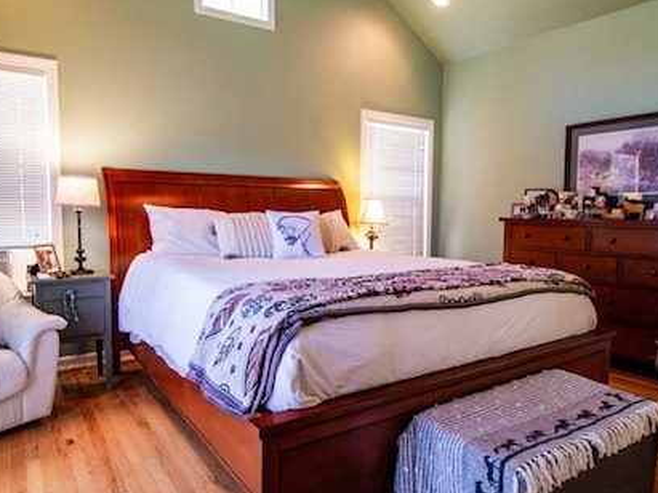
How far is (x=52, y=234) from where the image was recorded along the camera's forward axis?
3306mm

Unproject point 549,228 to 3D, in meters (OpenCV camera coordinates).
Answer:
(1.75, -0.14, 3.95)

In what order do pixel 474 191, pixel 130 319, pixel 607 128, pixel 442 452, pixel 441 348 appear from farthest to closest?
1. pixel 474 191
2. pixel 607 128
3. pixel 130 319
4. pixel 441 348
5. pixel 442 452

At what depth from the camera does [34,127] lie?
323cm

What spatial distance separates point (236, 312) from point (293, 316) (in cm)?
33

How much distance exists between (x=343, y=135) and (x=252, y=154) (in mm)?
1002

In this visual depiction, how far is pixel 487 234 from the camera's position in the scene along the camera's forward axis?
5.04 metres

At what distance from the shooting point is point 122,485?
1992 mm

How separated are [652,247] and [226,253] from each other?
114 inches

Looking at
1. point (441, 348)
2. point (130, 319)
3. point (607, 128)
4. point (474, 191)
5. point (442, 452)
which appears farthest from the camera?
point (474, 191)

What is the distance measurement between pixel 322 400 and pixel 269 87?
328 cm

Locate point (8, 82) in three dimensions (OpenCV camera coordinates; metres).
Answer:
(-2.11, -1.08, 3.13)

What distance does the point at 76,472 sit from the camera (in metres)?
2.07

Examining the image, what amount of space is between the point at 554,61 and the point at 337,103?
76.7 inches

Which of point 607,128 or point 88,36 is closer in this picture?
point 88,36

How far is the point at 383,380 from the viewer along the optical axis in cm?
169

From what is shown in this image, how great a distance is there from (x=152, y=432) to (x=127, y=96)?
2.39 m

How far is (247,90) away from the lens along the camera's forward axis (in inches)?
161

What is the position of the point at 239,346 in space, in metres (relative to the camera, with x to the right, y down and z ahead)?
(-0.31, 0.35, 1.66)

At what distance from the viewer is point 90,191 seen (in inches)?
121

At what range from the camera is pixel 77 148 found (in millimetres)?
3358

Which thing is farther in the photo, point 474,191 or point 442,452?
point 474,191
